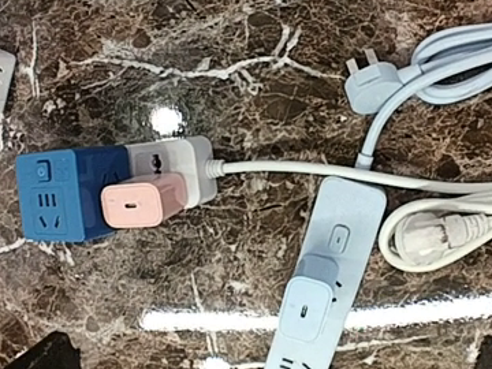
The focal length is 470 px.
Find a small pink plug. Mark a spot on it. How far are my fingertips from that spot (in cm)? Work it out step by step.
Where the fingertips would meet: pixel (278, 368), depth ≈ 9.4 cm
Small pink plug: pixel (142, 201), depth ≈ 27.6 cm
Ahead = object depth − fingertip depth = 27.6 − 9.4 = 18.2 cm
Right of the fingertips ≈ -8.2 cm
Down from the fingertips ≈ -0.9 cm
Straight-line distance = √(ahead² + right² + down²) = √(18.2² + (-8.2)² + (-0.9)²) = 20.0 cm
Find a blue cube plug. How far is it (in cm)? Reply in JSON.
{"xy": [60, 183], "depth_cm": 27.2}
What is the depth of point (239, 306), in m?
0.343
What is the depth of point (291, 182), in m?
0.329
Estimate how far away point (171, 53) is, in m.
0.349
